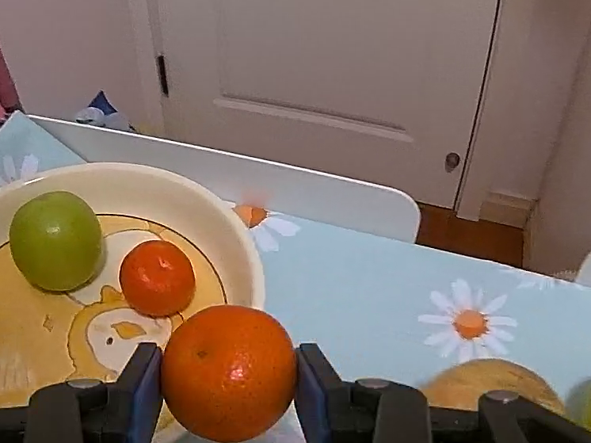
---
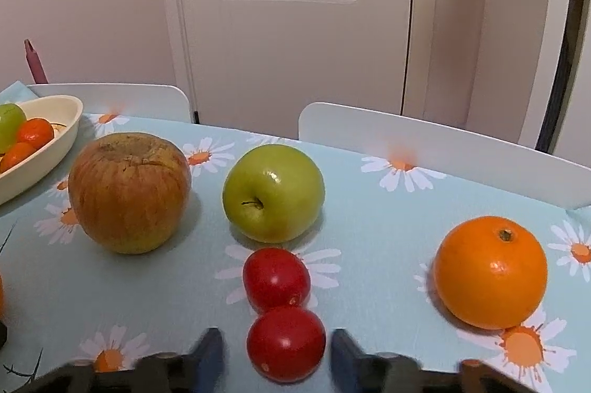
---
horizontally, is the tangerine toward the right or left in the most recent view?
right
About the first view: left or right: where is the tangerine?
left
